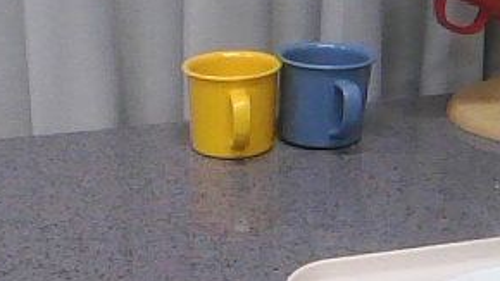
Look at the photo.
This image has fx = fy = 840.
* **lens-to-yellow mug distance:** 628 mm
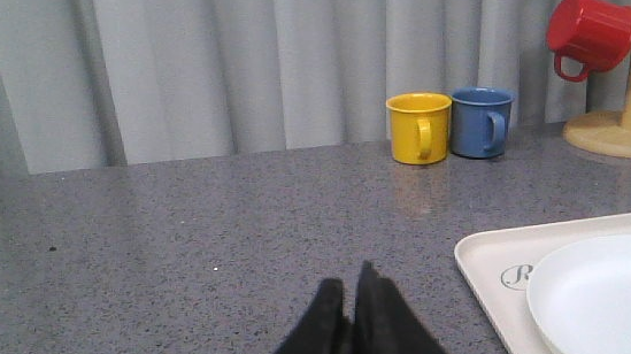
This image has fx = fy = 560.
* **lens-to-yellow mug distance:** 626 mm
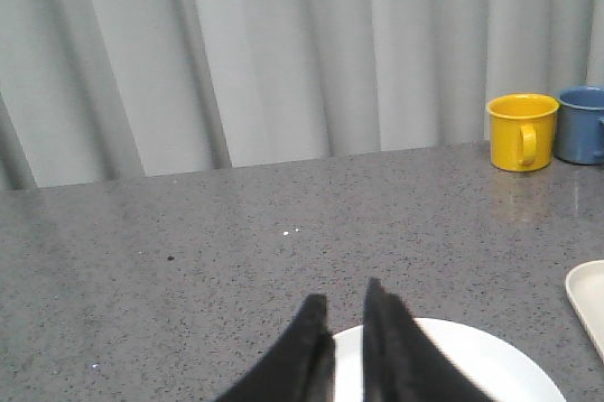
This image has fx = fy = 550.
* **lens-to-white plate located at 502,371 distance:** 354 mm
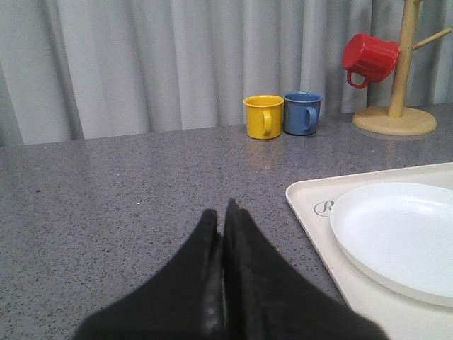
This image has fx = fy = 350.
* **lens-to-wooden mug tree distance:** 684 mm
